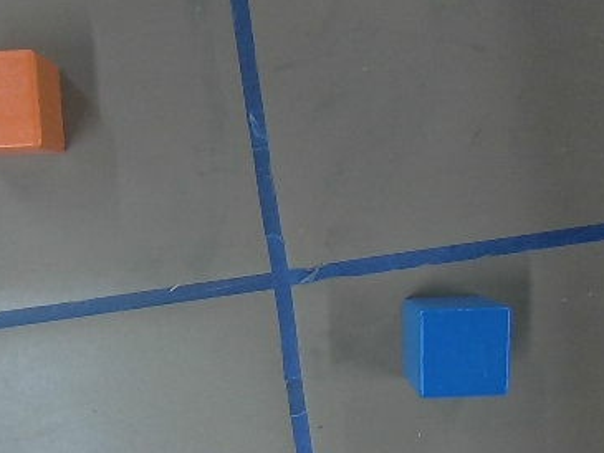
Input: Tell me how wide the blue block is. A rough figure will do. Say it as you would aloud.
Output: fifty-eight millimetres
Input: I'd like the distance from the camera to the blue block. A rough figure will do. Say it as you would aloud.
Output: four hundred fourteen millimetres
